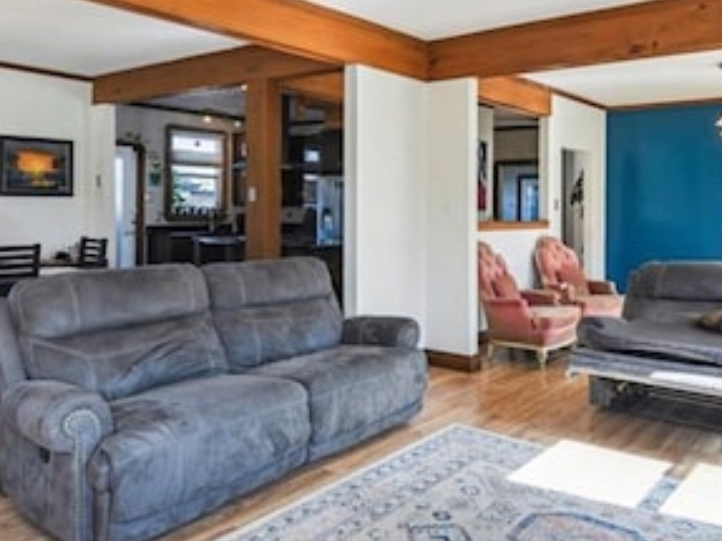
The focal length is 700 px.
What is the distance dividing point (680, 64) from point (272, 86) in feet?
11.6

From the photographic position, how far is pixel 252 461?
3144mm

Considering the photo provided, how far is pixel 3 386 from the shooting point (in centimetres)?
320

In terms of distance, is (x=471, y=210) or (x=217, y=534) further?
(x=471, y=210)

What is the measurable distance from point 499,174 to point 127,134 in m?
4.65

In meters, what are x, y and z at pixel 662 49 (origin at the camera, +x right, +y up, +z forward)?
(1.94, 1.42, 4.19)

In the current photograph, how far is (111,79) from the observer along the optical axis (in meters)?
7.43

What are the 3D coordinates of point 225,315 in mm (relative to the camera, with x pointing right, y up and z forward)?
(-709, -227, 3892)

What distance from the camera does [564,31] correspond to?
4.66 m

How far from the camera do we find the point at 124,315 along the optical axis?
3493 millimetres

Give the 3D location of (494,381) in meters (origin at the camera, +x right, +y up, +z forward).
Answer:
(1.02, -0.81, 5.23)

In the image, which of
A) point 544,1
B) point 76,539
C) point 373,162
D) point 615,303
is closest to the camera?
point 76,539

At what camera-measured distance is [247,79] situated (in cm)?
593

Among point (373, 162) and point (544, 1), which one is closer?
point (544, 1)

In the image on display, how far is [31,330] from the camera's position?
3.24 metres

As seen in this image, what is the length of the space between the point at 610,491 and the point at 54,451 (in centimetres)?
233

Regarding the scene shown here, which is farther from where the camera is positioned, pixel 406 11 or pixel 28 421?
pixel 406 11

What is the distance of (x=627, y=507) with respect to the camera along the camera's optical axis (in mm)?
3022

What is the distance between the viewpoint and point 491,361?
589 centimetres

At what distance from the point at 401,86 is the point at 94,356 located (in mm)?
3156

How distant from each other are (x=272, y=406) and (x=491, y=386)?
2.30m

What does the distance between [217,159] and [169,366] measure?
6859 mm

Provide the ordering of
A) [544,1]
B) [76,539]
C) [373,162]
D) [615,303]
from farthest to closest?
[615,303] > [373,162] > [544,1] > [76,539]
